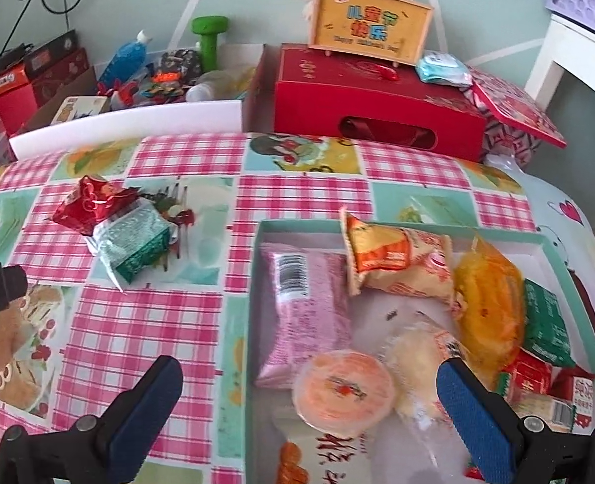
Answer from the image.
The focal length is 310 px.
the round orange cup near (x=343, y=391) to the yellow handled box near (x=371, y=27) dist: 21.6 inches
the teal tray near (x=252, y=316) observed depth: 7.3 inches
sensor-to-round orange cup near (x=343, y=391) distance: 5.2 inches
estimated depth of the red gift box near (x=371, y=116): 15.9 inches
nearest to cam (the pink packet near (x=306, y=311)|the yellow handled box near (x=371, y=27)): The pink packet
